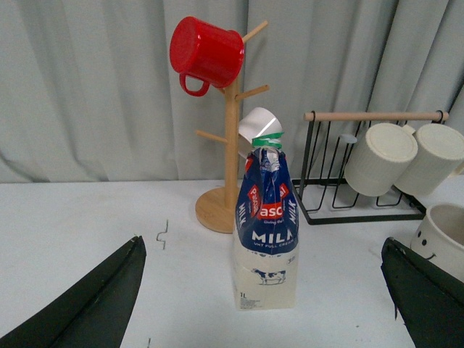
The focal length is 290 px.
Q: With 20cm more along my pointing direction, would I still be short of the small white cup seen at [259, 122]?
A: Yes
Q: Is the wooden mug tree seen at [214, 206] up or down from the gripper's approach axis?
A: Down
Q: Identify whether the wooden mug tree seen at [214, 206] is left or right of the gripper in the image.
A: Left
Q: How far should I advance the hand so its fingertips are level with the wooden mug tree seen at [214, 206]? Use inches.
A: 13.6in
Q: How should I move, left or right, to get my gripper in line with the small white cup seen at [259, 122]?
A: Right
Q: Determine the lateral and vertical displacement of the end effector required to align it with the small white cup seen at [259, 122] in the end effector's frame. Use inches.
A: Right by 1.4in / down by 3.4in
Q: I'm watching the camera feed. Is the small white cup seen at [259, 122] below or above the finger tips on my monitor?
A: Above
